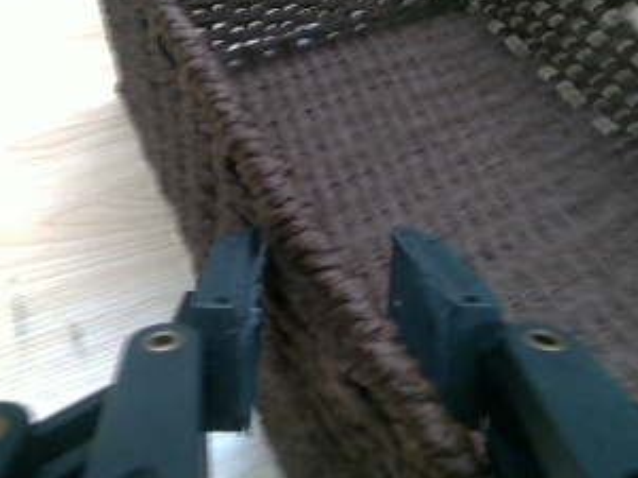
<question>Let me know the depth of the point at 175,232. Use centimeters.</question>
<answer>The distance from the camera to the point at 175,232 is 21.8 cm.</answer>
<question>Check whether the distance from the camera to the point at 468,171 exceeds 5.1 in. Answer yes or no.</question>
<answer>yes</answer>
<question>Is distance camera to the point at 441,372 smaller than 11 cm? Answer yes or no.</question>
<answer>yes</answer>
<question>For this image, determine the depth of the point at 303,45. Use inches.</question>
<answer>The estimated depth of the point at 303,45 from the camera is 10.9 in.</answer>
